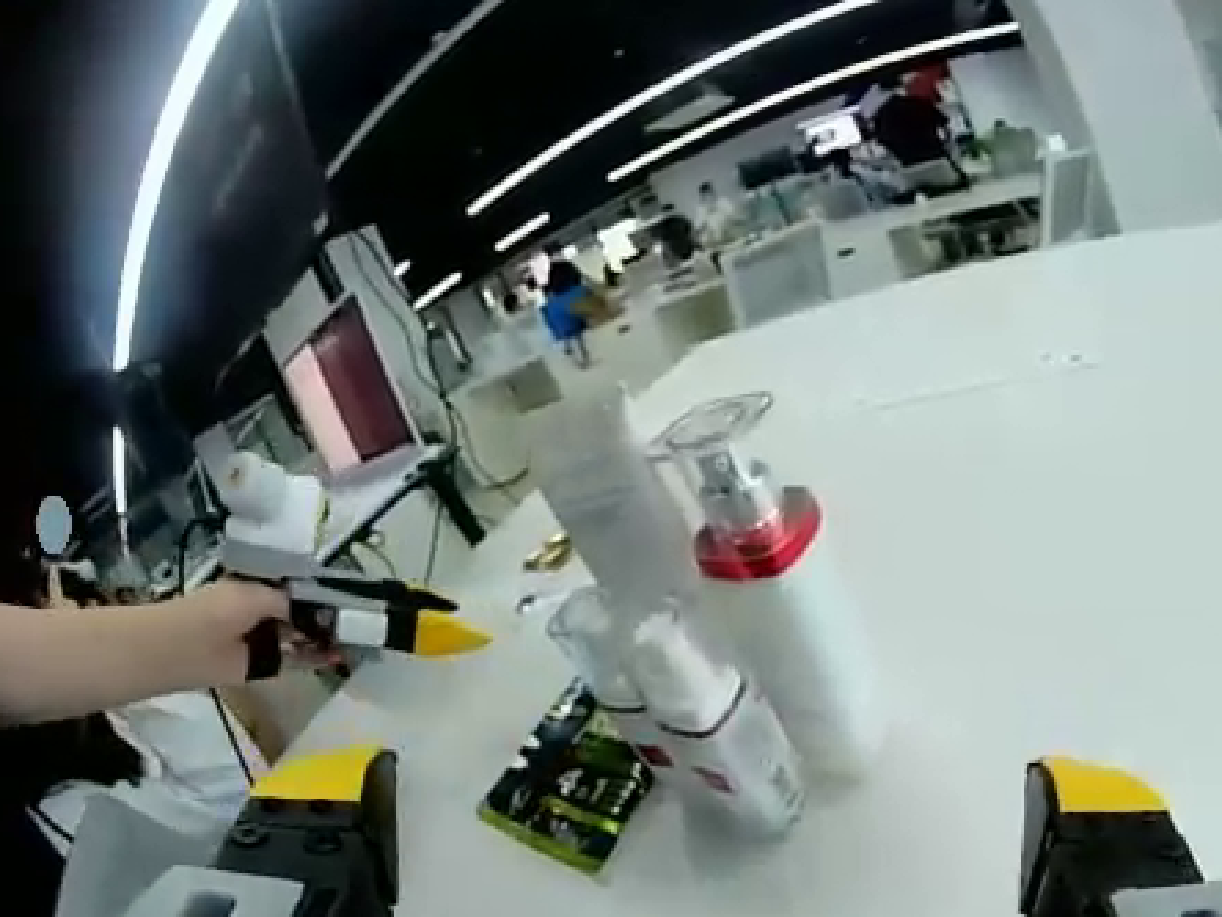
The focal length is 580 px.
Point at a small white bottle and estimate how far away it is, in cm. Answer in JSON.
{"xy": [716, 717], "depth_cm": 18.5}
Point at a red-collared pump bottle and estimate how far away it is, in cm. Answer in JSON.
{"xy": [777, 598], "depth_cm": 18.2}
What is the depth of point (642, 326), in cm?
267.4
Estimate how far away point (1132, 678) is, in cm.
19.3
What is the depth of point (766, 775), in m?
0.202
